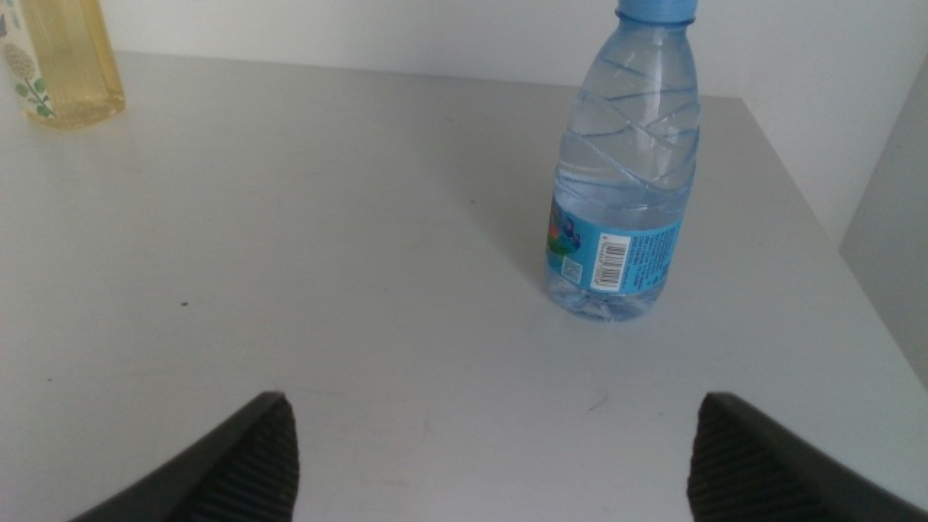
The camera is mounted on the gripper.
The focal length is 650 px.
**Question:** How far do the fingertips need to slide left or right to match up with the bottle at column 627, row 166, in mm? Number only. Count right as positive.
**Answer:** 64

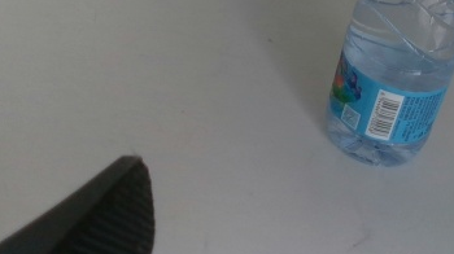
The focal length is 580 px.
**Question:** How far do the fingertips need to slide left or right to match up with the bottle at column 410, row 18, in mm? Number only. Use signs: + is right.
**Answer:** 48

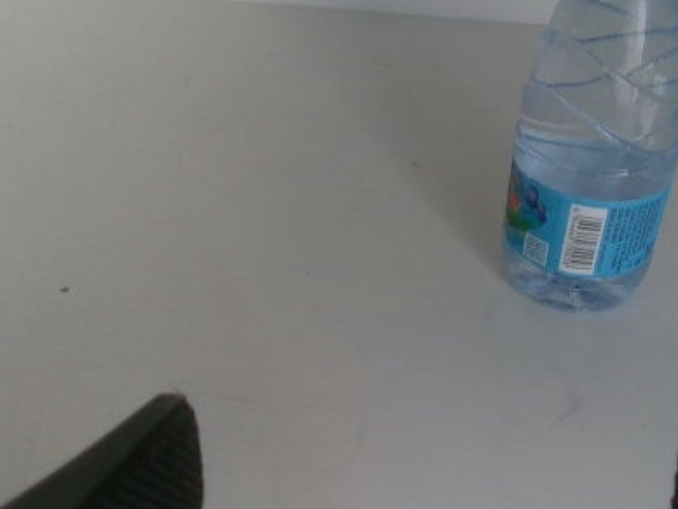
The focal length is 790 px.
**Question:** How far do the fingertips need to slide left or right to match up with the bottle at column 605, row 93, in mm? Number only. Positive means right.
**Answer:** 65

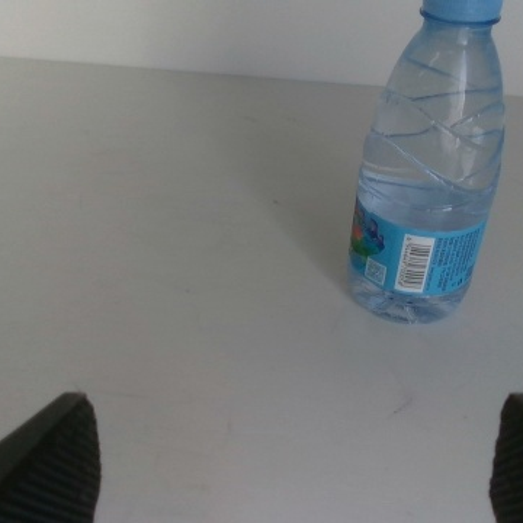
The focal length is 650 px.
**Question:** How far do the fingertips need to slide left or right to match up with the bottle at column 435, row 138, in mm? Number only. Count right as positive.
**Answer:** 65

